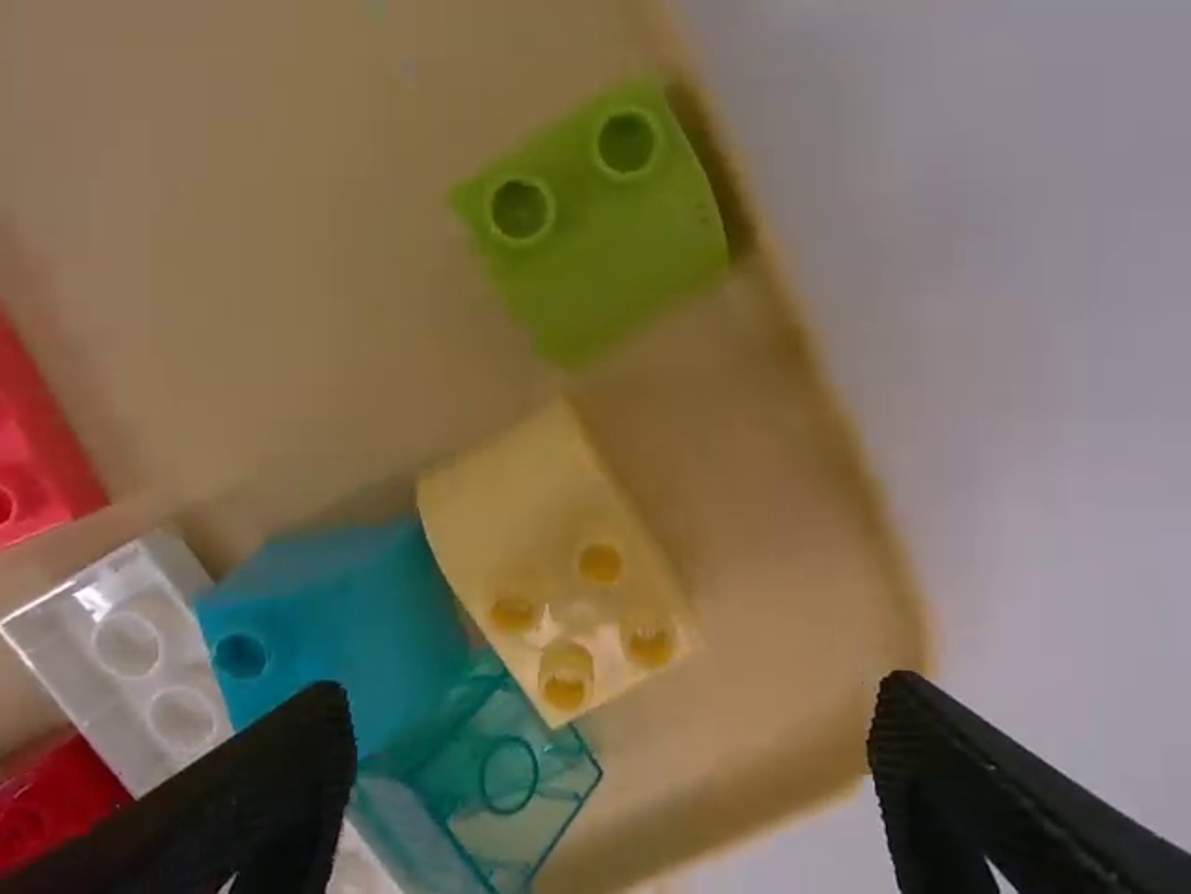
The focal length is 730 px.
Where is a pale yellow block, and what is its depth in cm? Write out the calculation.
Position in the image: (531, 541)
Opposite edges: (483, 447), (628, 689)
Size in pixels = sqrt((628 - 483)^2 + (689 - 447)^2) = 282 px
True size ≈ 5.0 cm
Distance from the camera = focal length * true size / size in pixels = 730 * 5.0 / 282 = 12.9 cm
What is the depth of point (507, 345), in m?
0.14
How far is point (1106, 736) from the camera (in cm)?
15.7
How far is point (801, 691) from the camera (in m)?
0.15
